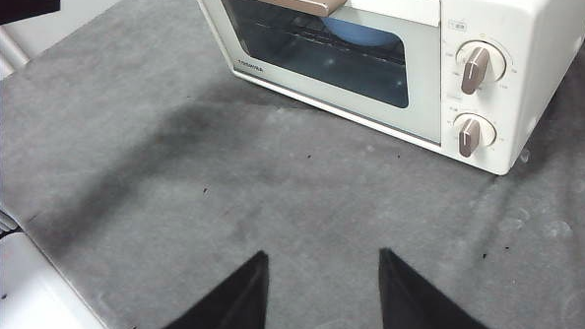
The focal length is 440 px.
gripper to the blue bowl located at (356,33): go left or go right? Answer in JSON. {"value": "right"}
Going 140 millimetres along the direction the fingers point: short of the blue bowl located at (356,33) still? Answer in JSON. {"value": true}
